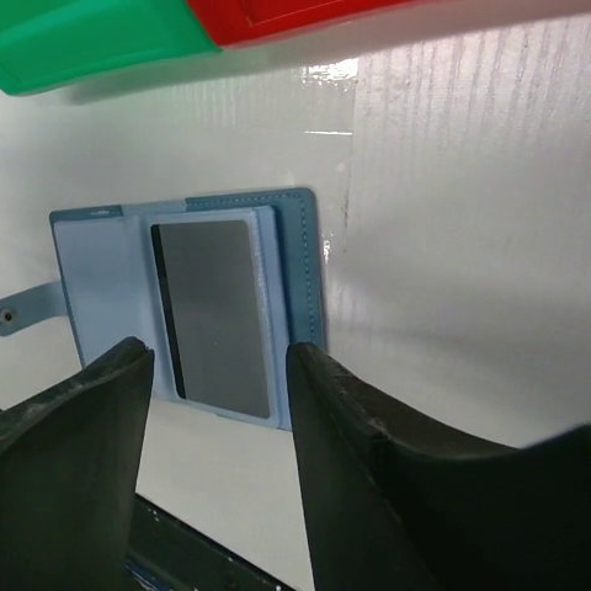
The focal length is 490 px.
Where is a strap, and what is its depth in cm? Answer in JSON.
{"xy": [21, 312], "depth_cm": 24.8}
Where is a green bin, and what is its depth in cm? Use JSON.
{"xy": [83, 37], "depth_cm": 17.2}
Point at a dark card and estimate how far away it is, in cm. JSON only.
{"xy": [218, 314], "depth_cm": 21.0}
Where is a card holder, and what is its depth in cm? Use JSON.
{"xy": [297, 283], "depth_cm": 18.6}
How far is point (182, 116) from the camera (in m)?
0.204
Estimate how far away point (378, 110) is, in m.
0.157
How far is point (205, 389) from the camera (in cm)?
22.7
